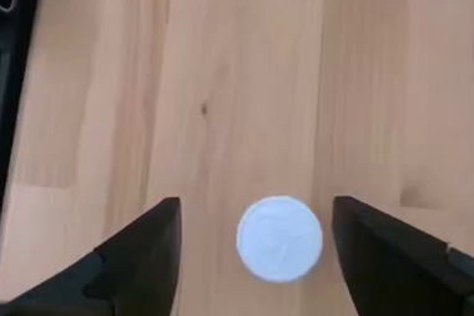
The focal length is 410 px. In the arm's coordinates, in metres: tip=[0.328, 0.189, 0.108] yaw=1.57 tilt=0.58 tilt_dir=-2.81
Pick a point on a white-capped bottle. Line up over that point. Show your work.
White-capped bottle: at (280, 239)
Where the gripper would land: (284, 221)
Gap right in the picture ≈ -0.002 m
Gap up in the picture ≈ -0.007 m
Picture right, in the arm's axes = (cos(yaw), sin(yaw)) = (cos(1.57), sin(1.57)) = (0.001, 1.000)
Picture up, in the arm's axes = (-sin(yaw), cos(yaw)) = (-1.000, 0.001)
Move = gap right × picture right + gap up × picture up = -0.002 × (0.001, 1.000) + (-0.007) × (-1.000, 0.001) = (0.007, -0.002) m
New position = tip + move = (0.328, 0.189) + (0.007, -0.002) = (0.335, 0.187) m
Distance to move = √(0.007² + (-0.002)²) = 0.007 m
Lined up before moving (within 0.02 m)? 0.007 < 0.02, so yes
